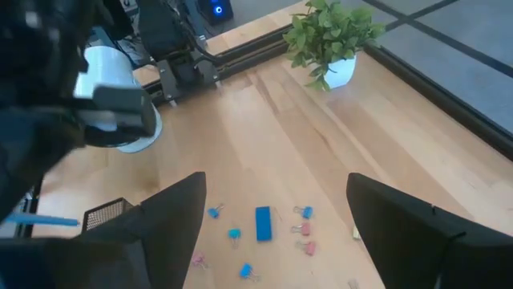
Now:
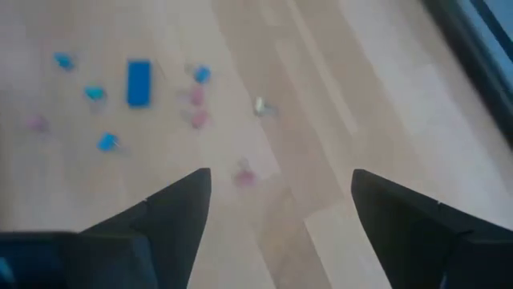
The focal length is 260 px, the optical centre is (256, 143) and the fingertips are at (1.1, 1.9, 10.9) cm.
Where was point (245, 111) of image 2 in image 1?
[346, 238]
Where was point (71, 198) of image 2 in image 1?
out of view
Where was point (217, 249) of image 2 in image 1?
out of view
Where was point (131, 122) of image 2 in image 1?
[261, 254]
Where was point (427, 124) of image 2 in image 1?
out of view
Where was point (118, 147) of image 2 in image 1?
[253, 275]
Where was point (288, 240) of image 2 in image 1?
out of view
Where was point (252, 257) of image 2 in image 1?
out of view
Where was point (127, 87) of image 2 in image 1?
[256, 227]
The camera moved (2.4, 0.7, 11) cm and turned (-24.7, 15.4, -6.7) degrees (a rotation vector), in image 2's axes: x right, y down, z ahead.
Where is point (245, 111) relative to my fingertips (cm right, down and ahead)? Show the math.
Same point in image 1: (346, 238)
Lens distortion: small
Without the rotation = (346, 238) rotated by (24.7, -15.4, 6.7) degrees = (265, 125)
Shift in x = 265 - 245 = 20 px
Pixels from centre = 265 - 256 = 9 px
Depth = (focal length * move right - pixels from centre * move ahead) / shift = (260 * 2.4 - 9 * 11) / 20 = (624 - 99) / 20 = 525 / 20 = 26.2 cm
Right of the camera = (x - centre x) * depth / focal length = (245 - 256) * 26.2 / 260 = -1.1 cm
Down from the camera = (y - centre y) * depth / focal length = (111 - 143) * 26.2 / 260 = -3.2 cm
From the fingertips = (right, down, depth) - fingertips = (-1.1, -3.2, 26.2) - (1.1, 1.9, 10.9) = (-2.2, -5.1, 15.3) cm
Would the fingertips close on that exact spot? no
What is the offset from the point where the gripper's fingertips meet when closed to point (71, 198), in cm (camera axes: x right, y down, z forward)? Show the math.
Same point in image 1: out of view, so can't triangulate
Depth ~ 23.6 cm
Right of the camera ~ -17.0 cm
Down from the camera ~ 5.1 cm
From the fingertips = (right, down, depth) - fingertips = (-17.0, 5.1, 23.6) - (1.1, 1.9, 10.9) = (-18.1, 3.2, 12.7) cm
Would the fingertips close on that exact spot? no
